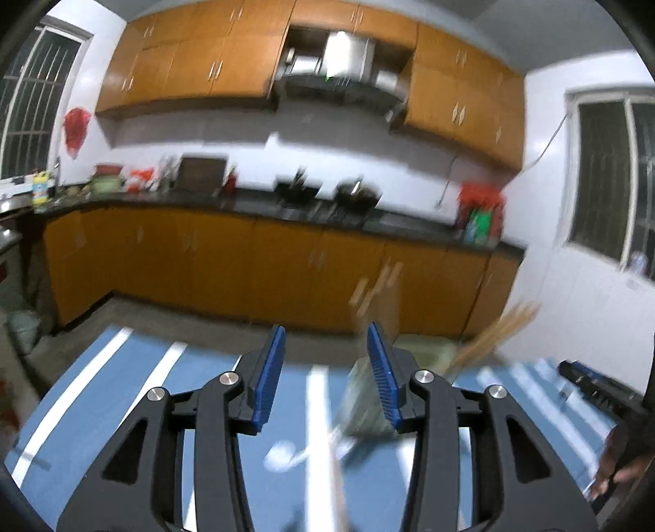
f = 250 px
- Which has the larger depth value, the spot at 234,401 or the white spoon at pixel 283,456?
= white spoon at pixel 283,456
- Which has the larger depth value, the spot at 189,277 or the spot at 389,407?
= spot at 189,277
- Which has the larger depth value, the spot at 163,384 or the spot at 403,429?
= spot at 163,384
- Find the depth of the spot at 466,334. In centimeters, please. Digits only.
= 172.4
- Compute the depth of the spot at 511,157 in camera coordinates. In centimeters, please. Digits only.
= 150.6
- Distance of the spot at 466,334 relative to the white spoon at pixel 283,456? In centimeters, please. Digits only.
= 189.0
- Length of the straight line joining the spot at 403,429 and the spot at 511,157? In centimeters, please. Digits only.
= 226.0
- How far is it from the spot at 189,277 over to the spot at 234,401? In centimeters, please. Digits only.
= 159.6
